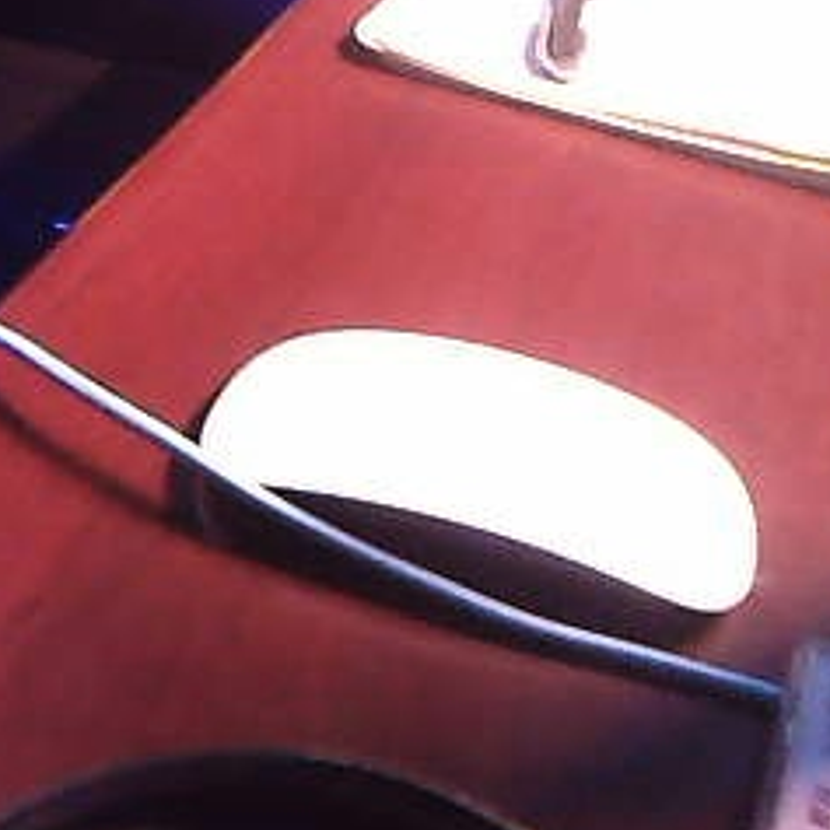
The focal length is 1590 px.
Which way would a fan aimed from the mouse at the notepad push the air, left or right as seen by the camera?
Right
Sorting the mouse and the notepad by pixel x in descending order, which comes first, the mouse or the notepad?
The notepad
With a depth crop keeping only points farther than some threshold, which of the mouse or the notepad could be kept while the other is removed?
The notepad
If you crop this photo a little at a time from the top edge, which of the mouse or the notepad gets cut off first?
The notepad
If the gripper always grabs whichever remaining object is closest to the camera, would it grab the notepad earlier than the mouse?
No
